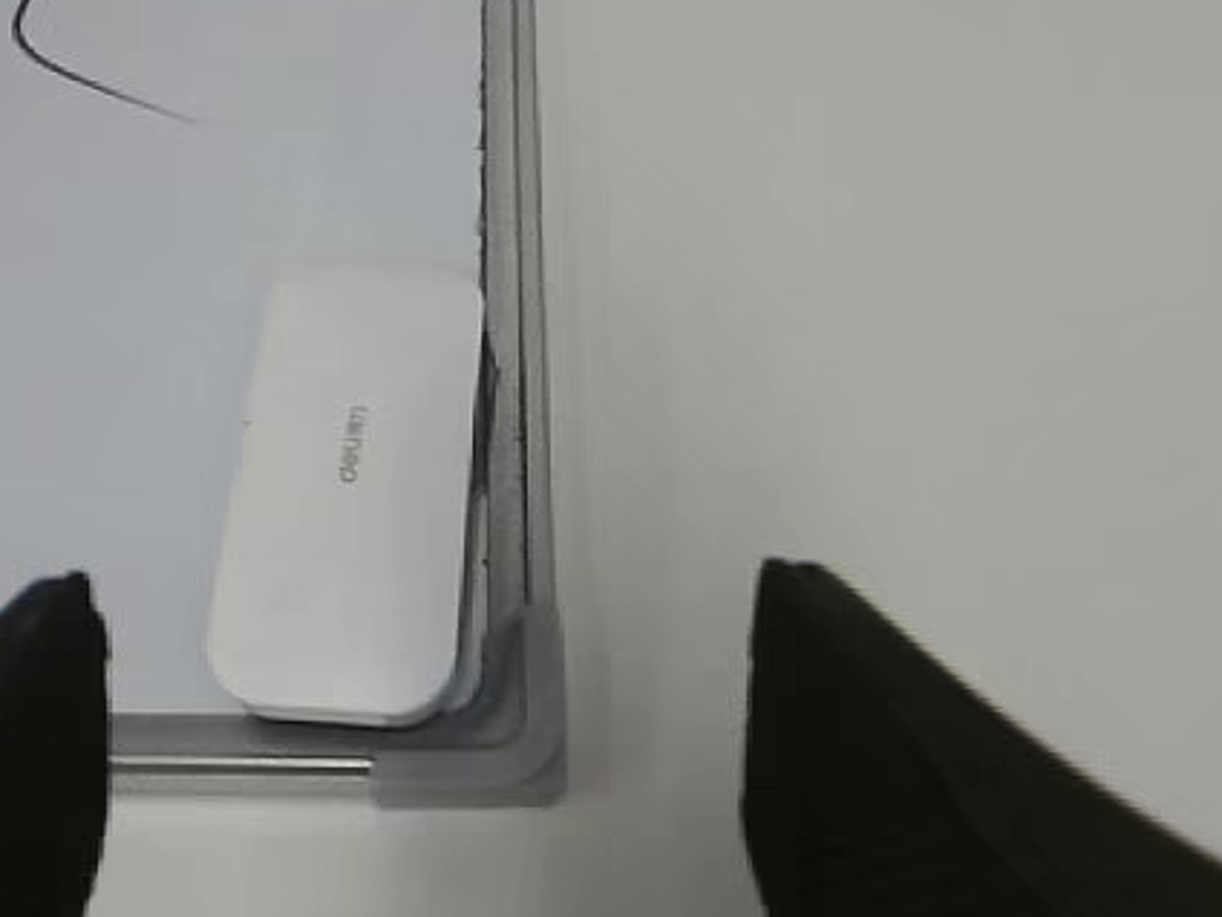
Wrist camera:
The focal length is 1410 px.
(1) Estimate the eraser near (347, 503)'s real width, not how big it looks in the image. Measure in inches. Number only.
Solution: 2.3
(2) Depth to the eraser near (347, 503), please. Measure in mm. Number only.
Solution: 346
